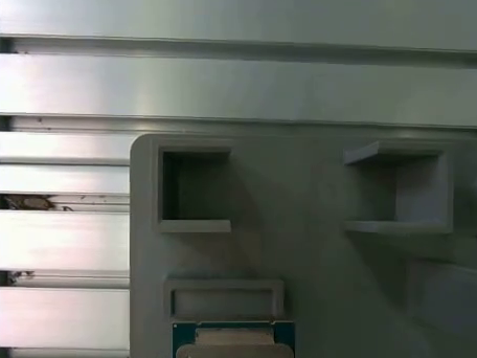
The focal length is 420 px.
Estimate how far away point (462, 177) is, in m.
0.211
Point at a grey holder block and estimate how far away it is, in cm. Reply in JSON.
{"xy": [404, 176], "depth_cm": 20.0}
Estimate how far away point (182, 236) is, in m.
0.207
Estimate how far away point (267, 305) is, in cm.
19.7
